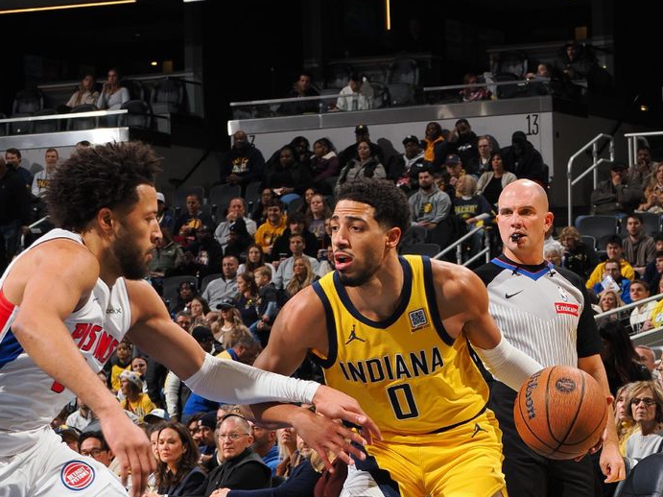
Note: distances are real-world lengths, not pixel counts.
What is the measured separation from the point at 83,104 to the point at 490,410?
18525 mm

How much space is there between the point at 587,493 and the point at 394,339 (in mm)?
1412

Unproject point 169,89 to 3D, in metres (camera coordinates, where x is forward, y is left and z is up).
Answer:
(24.22, 3.07, 3.01)

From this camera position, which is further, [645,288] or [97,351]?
[645,288]

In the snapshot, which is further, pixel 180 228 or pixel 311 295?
pixel 180 228

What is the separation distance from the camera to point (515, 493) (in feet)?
18.8

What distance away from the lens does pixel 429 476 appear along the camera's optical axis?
4999mm

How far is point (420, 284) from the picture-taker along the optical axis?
510 centimetres

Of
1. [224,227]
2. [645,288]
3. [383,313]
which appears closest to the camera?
[383,313]

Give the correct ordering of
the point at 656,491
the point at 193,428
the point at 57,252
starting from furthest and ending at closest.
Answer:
1. the point at 193,428
2. the point at 656,491
3. the point at 57,252

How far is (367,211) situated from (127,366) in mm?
9816

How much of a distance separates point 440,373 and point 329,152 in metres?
14.4

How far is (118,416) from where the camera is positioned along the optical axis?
373cm

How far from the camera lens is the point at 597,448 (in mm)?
5558

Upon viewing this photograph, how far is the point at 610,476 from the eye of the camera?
5911 mm

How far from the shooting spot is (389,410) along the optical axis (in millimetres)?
5099

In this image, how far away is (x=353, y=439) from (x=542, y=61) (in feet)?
65.4

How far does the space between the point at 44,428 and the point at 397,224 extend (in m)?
1.68

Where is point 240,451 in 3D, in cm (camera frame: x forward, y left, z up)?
(859, 61, -137)

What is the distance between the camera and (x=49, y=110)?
23.1 meters

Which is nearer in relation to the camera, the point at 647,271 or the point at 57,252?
the point at 57,252

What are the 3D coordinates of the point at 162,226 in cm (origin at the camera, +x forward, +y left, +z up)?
(1836, 243, 31)

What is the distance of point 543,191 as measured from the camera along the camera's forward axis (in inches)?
247
